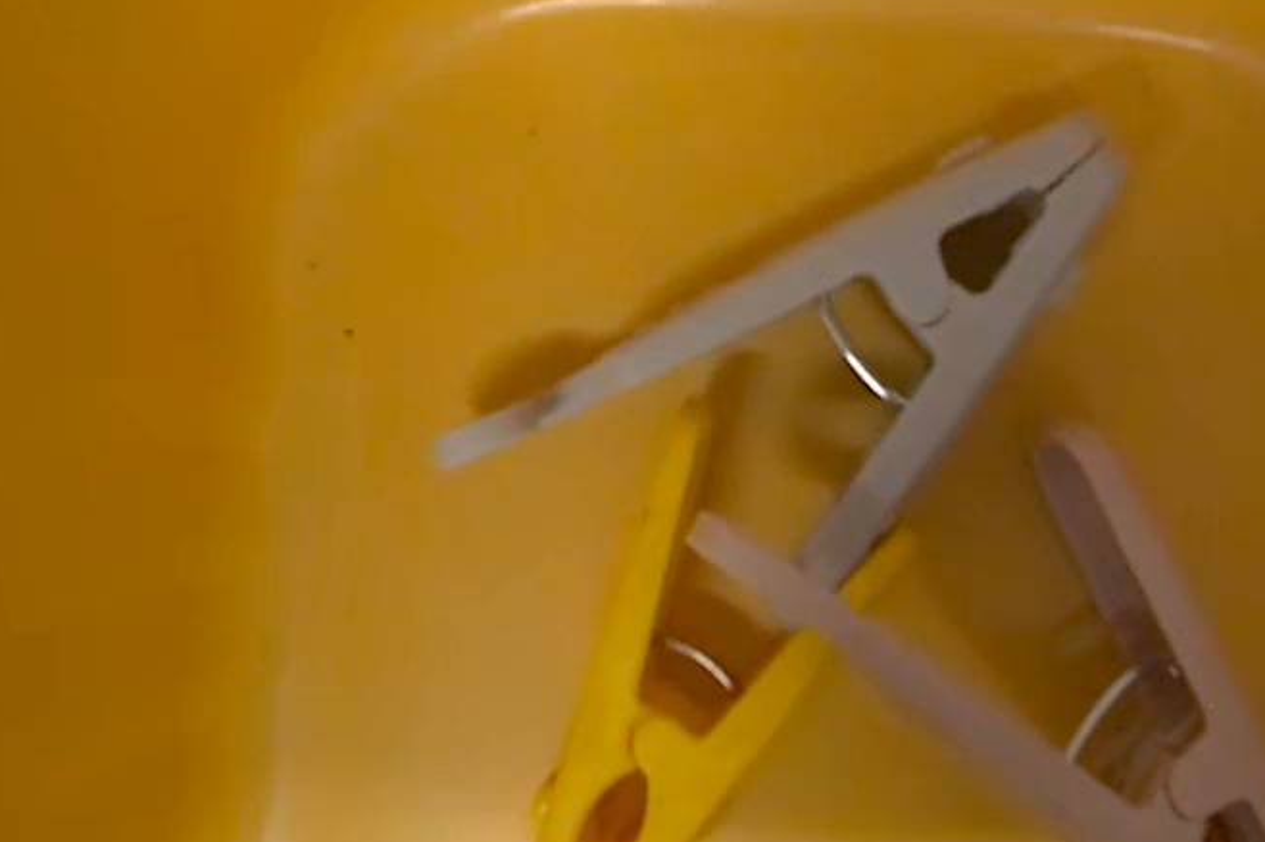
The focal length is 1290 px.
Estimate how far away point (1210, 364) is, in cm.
14.6
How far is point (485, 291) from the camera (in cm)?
15.0
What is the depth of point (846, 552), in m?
0.137
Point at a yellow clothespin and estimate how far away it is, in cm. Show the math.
Position in the image: (654, 762)
Endpoints: (590, 660), (783, 726)
Size in the image = √((783 - 590)² + (726 - 660)²) = 204 px
True size ≈ 2.1 cm
Distance from the camera = focal length × true size / size in the image = 1290 × 2.1 / 204 = 13.3 cm
